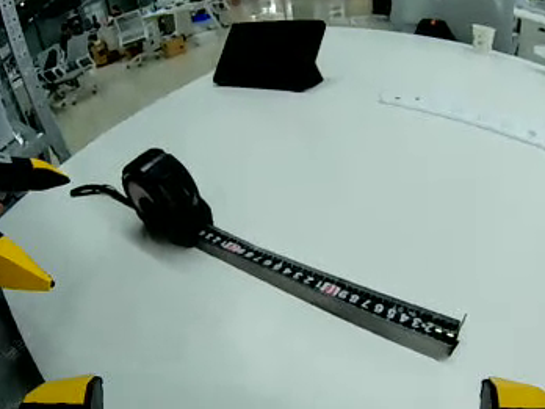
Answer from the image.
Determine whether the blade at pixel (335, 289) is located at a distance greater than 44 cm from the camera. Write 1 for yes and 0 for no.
0
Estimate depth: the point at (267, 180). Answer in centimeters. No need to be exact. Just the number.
37
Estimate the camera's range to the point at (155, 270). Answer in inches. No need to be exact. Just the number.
12
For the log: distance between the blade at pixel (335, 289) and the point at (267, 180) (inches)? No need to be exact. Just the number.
7
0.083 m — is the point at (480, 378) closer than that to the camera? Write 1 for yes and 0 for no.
0
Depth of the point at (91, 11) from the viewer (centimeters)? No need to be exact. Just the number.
436
